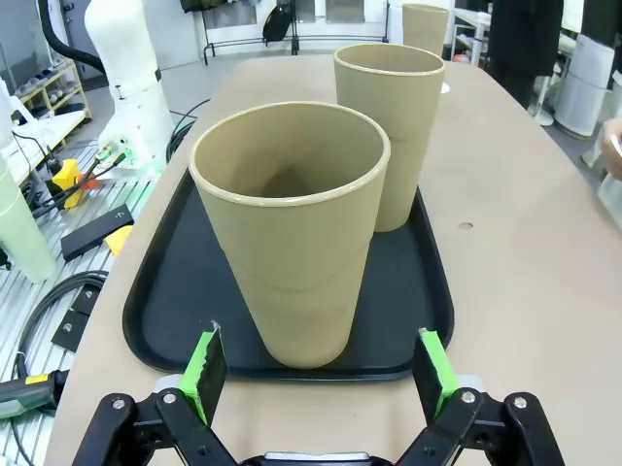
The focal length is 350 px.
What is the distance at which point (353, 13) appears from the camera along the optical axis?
10.631ft

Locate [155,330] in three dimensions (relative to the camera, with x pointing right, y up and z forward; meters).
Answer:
(-0.127, -0.069, 0.260)

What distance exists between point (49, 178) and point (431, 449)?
782 millimetres

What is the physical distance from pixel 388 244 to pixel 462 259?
71 millimetres

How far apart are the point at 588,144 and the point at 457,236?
2907mm

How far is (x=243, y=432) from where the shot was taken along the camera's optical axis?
0.683 ft

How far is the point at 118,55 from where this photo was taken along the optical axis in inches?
20.17

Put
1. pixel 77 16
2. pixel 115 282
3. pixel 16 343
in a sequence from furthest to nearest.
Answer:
pixel 77 16
pixel 16 343
pixel 115 282

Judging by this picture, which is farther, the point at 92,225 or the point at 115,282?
the point at 92,225

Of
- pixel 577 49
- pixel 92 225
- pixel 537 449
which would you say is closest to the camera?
pixel 537 449

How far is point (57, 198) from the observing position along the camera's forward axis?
59.3 centimetres

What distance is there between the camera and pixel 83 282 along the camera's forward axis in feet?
1.51

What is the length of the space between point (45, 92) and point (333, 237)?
3333 millimetres

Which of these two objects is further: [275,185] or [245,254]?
[275,185]

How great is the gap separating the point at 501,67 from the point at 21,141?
2.37m

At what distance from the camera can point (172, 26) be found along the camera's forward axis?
319.0 cm

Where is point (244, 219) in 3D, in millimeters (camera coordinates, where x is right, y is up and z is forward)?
(-25, 9, 124)

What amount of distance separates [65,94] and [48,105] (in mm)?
264

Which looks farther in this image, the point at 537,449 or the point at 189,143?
the point at 189,143

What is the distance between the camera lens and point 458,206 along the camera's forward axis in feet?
1.17

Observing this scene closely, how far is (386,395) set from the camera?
22.3 centimetres

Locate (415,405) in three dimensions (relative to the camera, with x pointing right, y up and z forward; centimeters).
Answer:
(6.9, -10.9, 21.7)

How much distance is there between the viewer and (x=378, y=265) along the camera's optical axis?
0.988 ft
